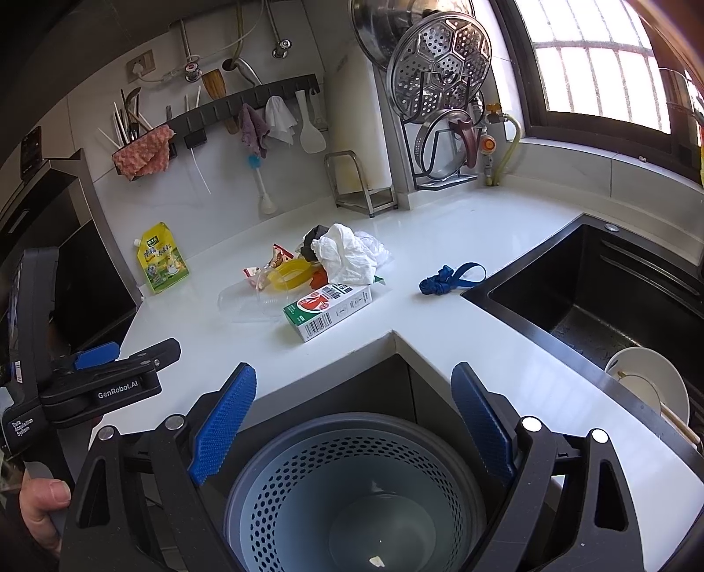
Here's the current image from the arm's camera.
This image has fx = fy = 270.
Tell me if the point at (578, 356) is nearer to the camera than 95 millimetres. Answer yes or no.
No.
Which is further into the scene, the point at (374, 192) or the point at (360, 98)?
The point at (374, 192).
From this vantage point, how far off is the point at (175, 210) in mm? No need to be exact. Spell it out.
Six hundred four millimetres.
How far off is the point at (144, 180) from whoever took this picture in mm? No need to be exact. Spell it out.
Five hundred twenty-three millimetres.
